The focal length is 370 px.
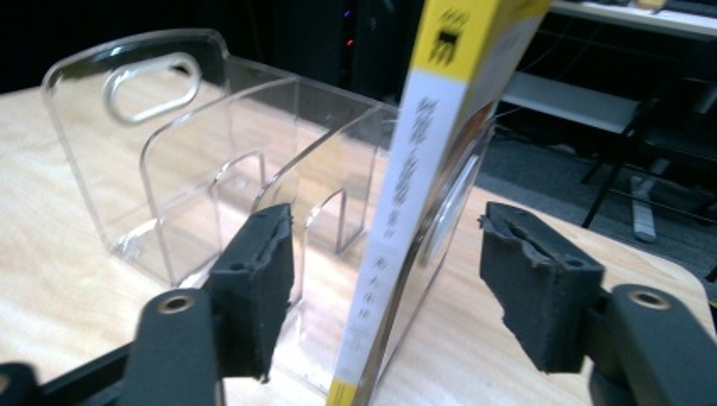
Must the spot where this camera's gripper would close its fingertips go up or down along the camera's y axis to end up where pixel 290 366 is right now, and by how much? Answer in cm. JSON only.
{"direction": "down", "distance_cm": 10.0}

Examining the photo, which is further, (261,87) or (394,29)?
(394,29)

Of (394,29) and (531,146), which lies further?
(531,146)

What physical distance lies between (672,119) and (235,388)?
5.729ft

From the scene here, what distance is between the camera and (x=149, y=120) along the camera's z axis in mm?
289

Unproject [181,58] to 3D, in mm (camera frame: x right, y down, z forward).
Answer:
(-139, -114, 289)

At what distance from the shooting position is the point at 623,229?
152.1 cm

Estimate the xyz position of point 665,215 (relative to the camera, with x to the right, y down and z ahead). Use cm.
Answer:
(136.4, 5.8, 161.8)

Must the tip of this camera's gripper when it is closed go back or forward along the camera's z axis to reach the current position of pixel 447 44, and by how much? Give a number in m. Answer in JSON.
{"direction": "back", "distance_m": 0.027}

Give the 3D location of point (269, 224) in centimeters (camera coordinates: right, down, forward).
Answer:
(-2.1, 0.5, 8.8)

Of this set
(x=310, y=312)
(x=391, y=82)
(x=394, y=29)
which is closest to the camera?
(x=310, y=312)

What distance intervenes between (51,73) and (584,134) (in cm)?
217.5

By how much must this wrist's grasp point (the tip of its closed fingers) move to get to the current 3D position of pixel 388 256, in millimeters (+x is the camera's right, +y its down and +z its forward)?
(2, 12, 16)

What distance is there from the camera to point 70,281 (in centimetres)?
27.0

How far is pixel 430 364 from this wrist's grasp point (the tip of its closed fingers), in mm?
176

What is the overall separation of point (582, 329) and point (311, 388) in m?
0.196

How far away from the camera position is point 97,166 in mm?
268

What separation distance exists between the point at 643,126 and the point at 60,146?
158.8cm

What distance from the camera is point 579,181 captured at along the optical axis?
5.813 feet

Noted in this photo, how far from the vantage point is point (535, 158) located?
6.255ft

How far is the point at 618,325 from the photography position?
60mm

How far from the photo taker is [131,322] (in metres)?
0.249

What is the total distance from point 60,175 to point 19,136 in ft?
0.350

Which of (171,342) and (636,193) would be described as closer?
(171,342)

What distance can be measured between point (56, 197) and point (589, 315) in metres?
0.422

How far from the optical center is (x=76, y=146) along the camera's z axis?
251 mm

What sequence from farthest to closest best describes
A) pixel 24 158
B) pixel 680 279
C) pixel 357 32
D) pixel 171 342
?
pixel 357 32, pixel 24 158, pixel 680 279, pixel 171 342
